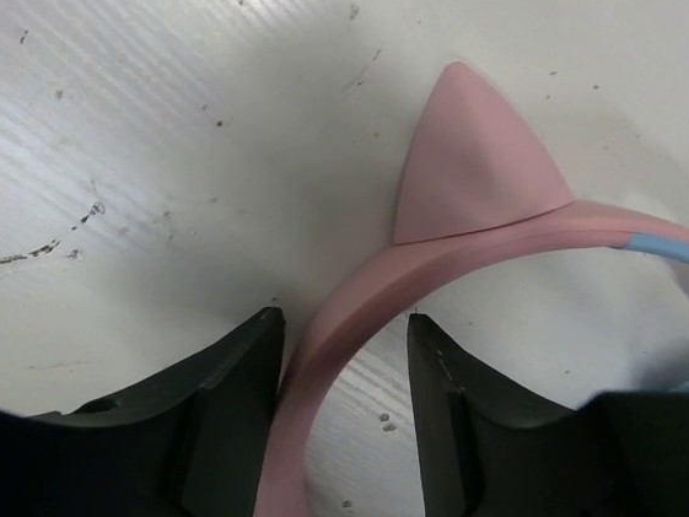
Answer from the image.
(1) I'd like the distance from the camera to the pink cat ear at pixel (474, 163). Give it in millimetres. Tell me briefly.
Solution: Looks like 130 millimetres.
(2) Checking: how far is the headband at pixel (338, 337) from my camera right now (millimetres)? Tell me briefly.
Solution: The camera is 135 millimetres from the headband at pixel (338, 337).
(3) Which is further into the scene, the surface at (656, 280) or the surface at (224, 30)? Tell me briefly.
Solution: My answer is the surface at (656, 280).
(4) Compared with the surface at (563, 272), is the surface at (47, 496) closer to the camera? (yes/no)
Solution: Yes
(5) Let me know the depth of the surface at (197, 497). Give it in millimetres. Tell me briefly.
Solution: 79 millimetres, roughly.
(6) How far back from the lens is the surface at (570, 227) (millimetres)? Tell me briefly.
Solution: The surface at (570, 227) sits about 122 millimetres away.
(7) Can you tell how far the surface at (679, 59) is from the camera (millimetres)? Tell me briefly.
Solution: Around 135 millimetres.
